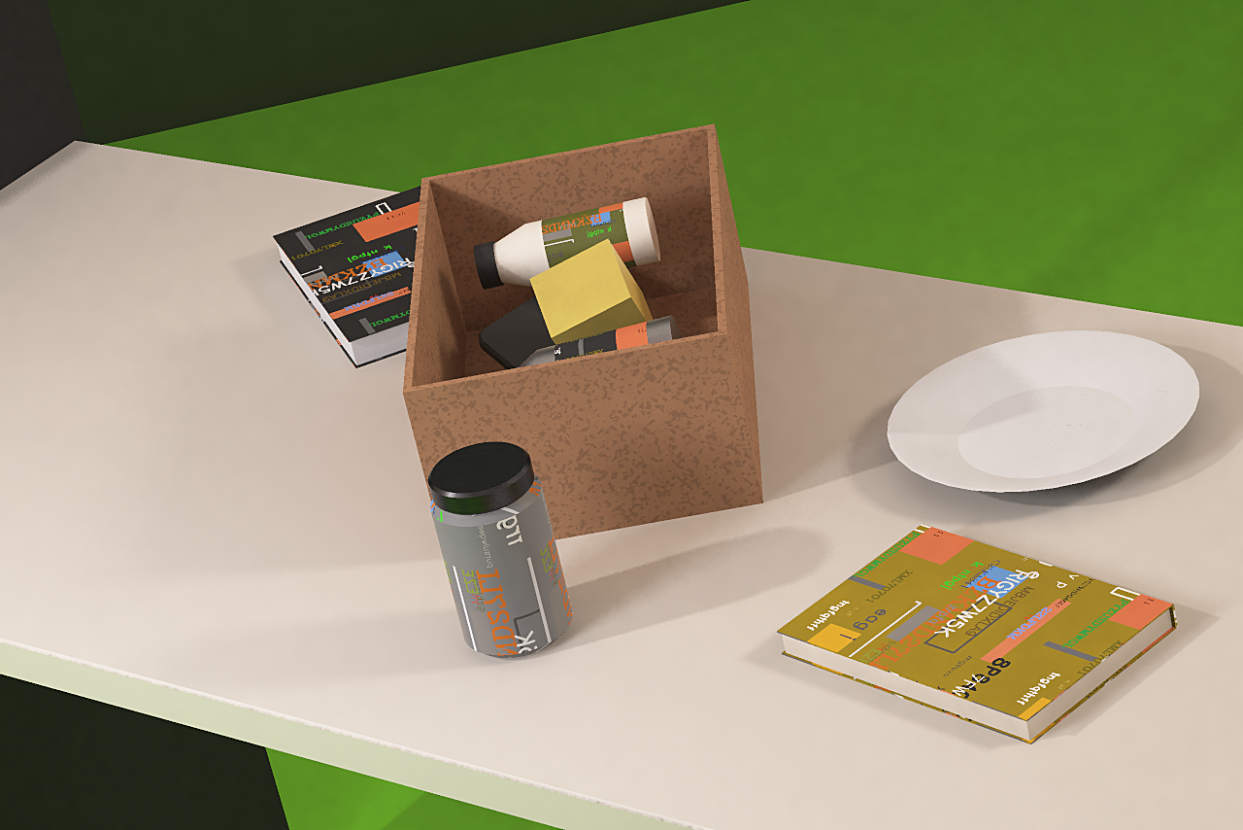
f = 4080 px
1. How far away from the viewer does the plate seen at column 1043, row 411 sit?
8.3 feet
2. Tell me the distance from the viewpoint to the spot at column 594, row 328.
8.4 feet
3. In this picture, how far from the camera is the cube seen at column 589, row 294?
8.4 feet
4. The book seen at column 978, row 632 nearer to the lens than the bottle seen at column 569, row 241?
yes
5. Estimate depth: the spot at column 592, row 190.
9.0 feet
